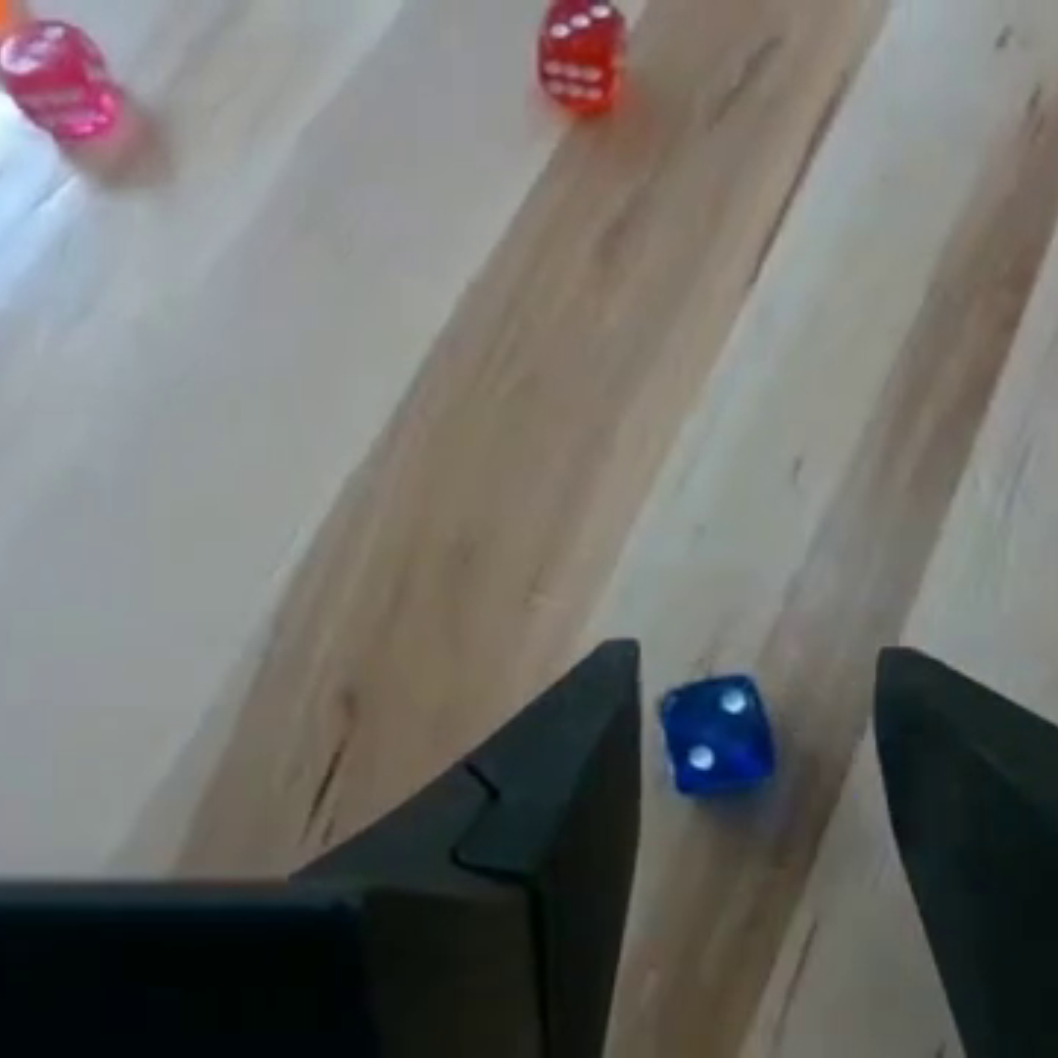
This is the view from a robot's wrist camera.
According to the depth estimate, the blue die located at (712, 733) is 12.5 centimeters from the camera.
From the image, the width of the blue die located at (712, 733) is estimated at 1.4 centimeters.
